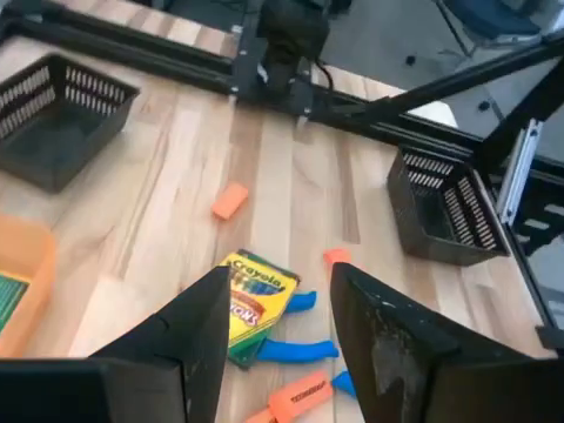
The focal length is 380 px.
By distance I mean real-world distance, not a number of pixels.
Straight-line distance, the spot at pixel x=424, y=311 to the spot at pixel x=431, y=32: 393.2 centimetres.
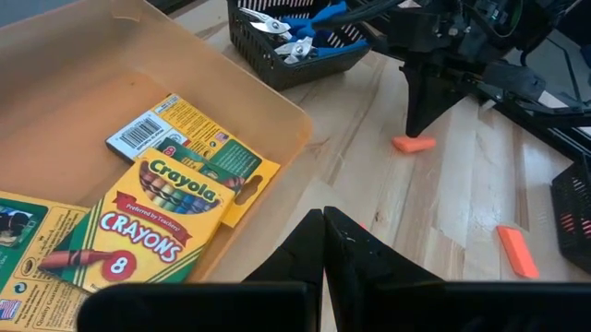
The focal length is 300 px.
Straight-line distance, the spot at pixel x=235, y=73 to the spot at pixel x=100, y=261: 15.8 centimetres.
